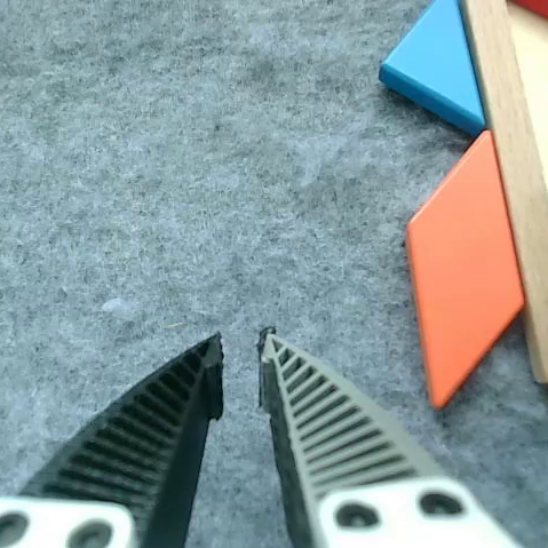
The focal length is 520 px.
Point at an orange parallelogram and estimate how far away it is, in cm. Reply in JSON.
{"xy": [465, 277], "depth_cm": 13.2}
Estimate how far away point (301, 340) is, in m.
0.15
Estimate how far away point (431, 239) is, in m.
0.14
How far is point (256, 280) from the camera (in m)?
0.15
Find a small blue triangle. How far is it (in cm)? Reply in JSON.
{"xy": [429, 69], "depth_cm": 14.6}
